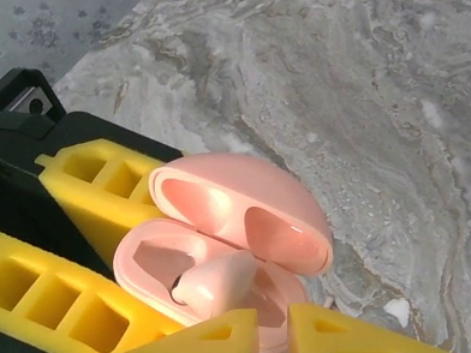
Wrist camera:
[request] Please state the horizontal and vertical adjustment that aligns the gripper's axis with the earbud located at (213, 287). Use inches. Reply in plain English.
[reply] Getting the TCP in line with the earbud located at (213, 287) takes 0.5 in left and 0.0 in up.
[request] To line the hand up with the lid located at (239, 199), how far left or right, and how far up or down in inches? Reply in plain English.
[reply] To point right at the lid located at (239, 199), I need to shift 0.3 in left and 0.7 in up.
